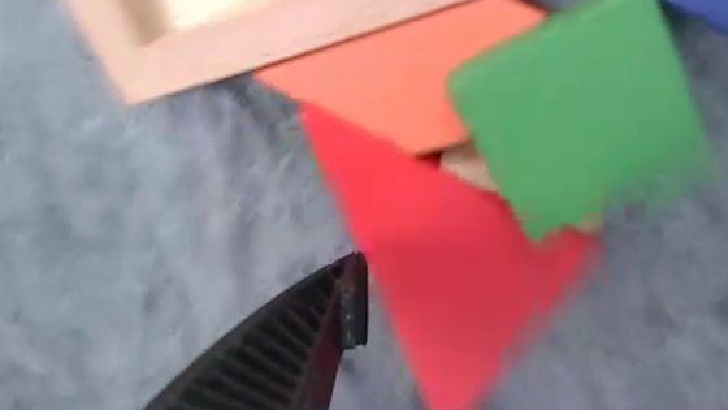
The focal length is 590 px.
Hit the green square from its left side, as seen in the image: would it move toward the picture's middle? No
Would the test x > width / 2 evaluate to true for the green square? Yes
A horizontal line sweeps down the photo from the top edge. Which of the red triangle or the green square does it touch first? The green square
